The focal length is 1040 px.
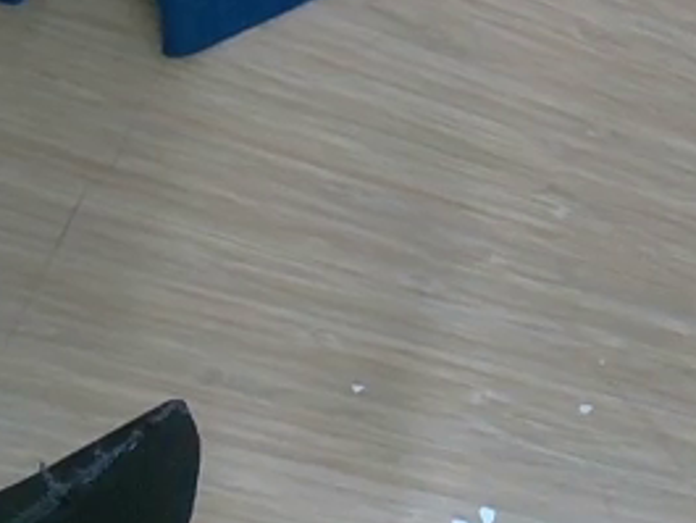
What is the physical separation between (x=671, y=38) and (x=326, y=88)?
0.13 metres

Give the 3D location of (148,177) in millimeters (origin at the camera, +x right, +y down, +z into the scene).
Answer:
(-62, -27, 348)

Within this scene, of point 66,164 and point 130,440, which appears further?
point 66,164

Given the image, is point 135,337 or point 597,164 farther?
point 597,164

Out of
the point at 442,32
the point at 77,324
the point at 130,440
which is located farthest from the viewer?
the point at 442,32

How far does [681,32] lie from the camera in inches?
15.14

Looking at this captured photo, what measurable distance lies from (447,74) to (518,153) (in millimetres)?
37

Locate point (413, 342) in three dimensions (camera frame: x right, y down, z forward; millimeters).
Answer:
(23, 28, 351)

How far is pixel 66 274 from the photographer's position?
1.115ft

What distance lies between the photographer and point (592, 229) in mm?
367

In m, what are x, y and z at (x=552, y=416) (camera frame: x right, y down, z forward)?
(0.072, 0.054, 0.354)

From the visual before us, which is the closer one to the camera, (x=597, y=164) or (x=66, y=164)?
(x=66, y=164)

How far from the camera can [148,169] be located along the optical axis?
1.143 ft

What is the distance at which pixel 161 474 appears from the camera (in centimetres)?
14.1

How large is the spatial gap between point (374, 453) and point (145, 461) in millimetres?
215

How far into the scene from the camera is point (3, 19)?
34.9cm

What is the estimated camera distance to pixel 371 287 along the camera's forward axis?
353 mm

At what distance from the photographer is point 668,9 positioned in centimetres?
38.5

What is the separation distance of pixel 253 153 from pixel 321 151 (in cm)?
2.2

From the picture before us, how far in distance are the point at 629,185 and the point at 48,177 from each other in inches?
7.75

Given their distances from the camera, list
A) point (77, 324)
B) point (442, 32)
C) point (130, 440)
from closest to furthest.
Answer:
point (130, 440)
point (77, 324)
point (442, 32)

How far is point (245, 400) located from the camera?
341mm

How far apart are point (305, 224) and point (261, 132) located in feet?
0.11
